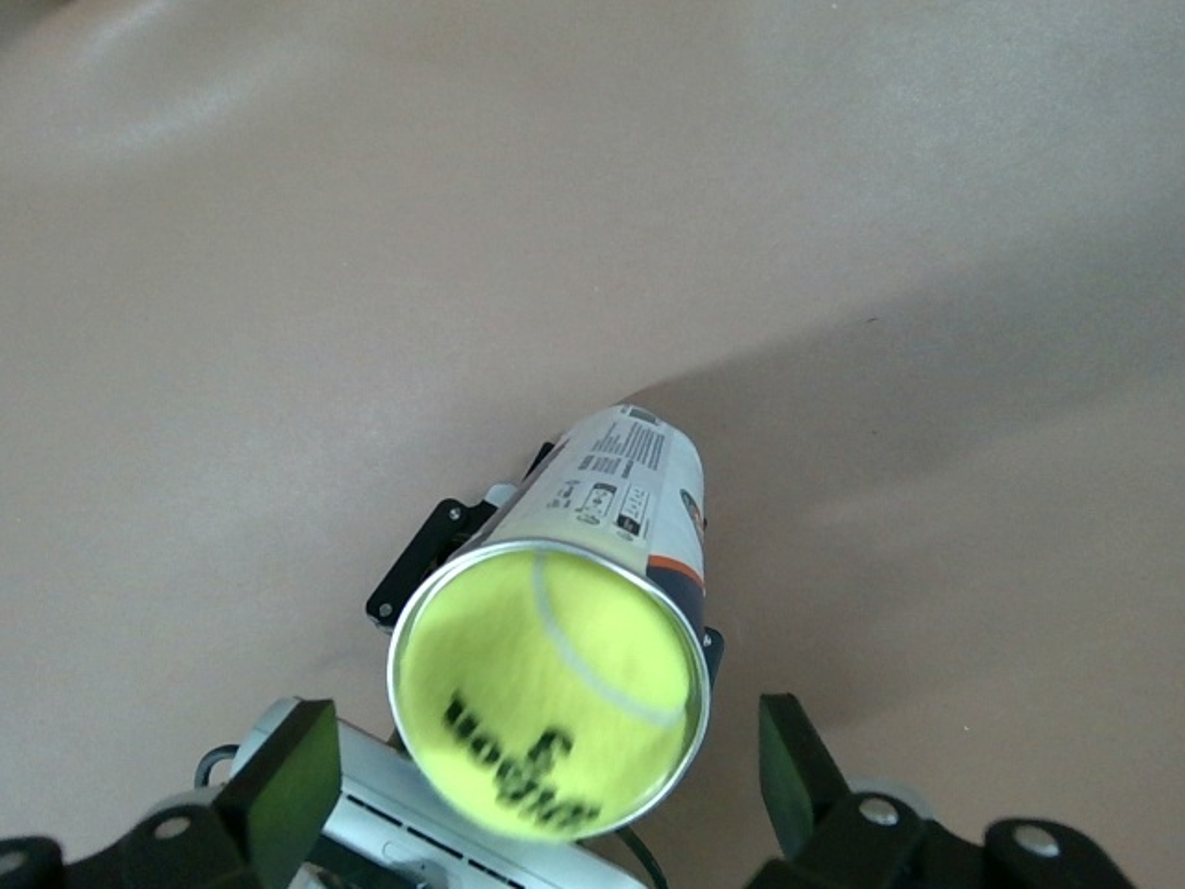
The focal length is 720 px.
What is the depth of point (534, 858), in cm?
17.4
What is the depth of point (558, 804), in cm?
15.3
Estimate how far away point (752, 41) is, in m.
0.313
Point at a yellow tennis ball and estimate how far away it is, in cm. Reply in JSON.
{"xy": [541, 675], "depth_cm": 15.3}
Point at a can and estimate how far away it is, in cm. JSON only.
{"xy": [611, 499], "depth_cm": 18.8}
